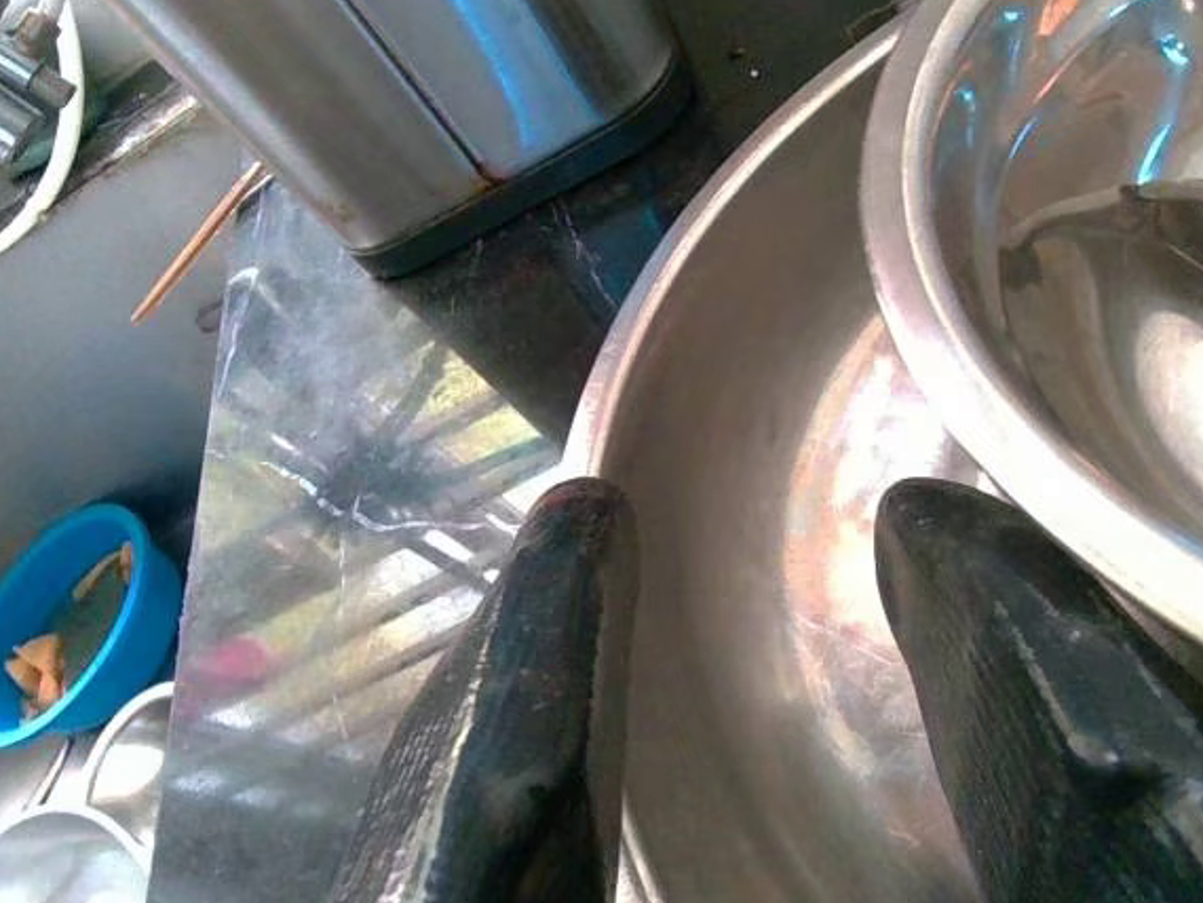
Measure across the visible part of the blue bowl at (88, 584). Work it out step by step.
True span ≈ 14.7 cm
Opposite edges: (88, 507), (88, 726)
Span in the image = 726 - 507 = 219 px
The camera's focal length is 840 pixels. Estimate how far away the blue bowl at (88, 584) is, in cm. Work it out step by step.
Depth = focal length × true span / span in the image = 840 × 14.7 / 219 = 56.4 cm
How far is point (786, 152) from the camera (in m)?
0.14
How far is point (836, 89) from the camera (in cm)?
13.4
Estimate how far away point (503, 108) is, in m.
0.21
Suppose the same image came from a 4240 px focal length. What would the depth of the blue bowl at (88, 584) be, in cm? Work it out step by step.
Depth = focal length × true span / span in the image = 4240 × 14.7 / 219 = 284.6 cm
